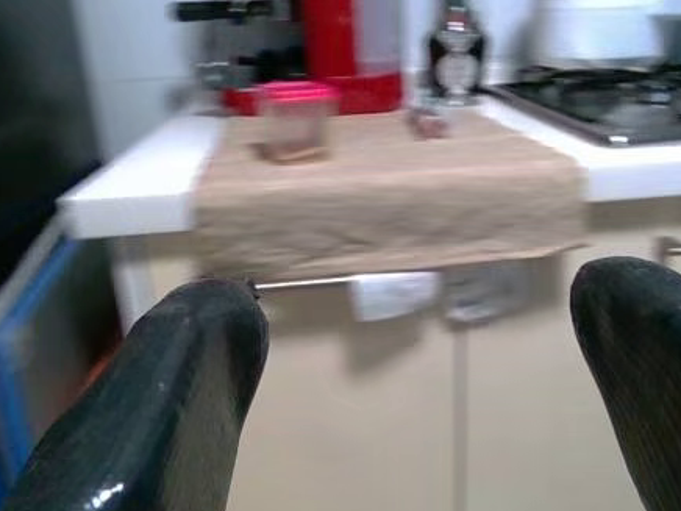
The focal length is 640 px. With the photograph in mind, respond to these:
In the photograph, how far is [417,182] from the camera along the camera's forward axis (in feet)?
1.71

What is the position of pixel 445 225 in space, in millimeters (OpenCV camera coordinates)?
(87, -24, 527)

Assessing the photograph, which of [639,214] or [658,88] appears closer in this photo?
[639,214]

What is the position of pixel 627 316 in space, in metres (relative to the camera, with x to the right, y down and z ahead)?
(0.039, 0.008, 0.085)

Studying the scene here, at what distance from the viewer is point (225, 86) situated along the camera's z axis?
2.796 feet

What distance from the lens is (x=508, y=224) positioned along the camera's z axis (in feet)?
1.74

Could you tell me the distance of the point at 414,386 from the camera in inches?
24.22

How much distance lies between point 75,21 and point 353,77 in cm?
41.8

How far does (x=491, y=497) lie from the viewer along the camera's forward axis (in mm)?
673

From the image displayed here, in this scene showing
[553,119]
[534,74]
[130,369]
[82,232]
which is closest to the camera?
[130,369]

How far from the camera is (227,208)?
1.691 feet

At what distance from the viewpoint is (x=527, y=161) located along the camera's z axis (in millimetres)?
541

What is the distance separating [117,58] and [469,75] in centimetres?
53.7

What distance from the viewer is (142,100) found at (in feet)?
3.31

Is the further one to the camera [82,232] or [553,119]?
[553,119]

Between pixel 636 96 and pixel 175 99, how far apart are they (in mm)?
677

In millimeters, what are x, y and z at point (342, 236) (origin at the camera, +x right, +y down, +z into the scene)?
(2, -15, 527)

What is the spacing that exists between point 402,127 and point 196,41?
424 mm

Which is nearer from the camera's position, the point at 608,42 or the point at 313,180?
the point at 313,180

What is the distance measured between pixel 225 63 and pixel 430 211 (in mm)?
463

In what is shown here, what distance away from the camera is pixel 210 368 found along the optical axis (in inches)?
3.02

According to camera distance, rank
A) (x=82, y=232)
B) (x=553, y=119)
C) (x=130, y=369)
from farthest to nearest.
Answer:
(x=553, y=119)
(x=82, y=232)
(x=130, y=369)

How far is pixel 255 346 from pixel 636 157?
54.1 centimetres
